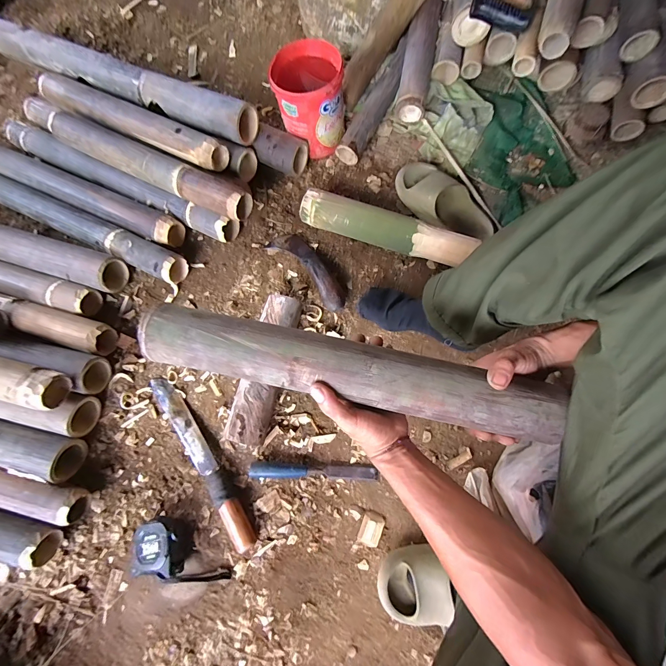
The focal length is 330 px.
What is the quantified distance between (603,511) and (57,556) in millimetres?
801

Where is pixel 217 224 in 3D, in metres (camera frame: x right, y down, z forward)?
(-0.230, -0.216, 0.648)

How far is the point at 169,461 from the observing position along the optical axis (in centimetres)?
60.5

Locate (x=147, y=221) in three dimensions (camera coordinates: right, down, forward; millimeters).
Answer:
(-373, -225, 658)

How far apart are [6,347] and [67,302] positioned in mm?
121

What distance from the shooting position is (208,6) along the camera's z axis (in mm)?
876

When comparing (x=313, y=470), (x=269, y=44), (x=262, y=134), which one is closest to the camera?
(x=313, y=470)

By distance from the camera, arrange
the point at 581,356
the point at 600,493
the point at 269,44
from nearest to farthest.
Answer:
the point at 581,356 → the point at 600,493 → the point at 269,44

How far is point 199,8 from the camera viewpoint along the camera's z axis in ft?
2.88

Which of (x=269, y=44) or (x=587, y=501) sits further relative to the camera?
(x=269, y=44)

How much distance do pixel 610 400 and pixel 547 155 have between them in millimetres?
701

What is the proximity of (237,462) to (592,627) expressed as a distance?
0.51 m

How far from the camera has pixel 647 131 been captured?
0.73m

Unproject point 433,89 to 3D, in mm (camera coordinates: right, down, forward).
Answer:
(224, -542, 726)

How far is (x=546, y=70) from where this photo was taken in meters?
0.68

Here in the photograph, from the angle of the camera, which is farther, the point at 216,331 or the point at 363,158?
the point at 363,158

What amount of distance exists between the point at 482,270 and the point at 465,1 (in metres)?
0.67

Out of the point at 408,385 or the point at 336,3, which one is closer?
the point at 408,385

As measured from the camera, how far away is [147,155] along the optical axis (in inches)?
24.86

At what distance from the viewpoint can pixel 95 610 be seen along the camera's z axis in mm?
549

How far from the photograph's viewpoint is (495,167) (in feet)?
2.40

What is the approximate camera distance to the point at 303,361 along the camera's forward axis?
35.2cm

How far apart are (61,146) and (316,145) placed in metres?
0.55
